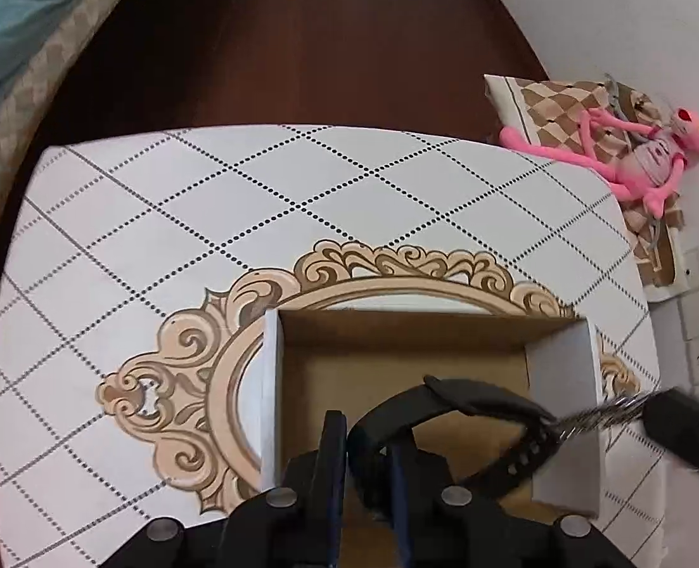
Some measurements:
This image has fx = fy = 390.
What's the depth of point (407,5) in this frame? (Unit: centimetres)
116 centimetres
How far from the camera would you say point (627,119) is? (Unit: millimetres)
639 millimetres
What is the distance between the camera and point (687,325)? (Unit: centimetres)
56 centimetres
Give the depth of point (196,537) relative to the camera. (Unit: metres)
0.07 metres
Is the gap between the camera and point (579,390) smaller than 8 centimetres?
no
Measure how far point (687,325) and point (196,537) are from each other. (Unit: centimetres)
86 centimetres
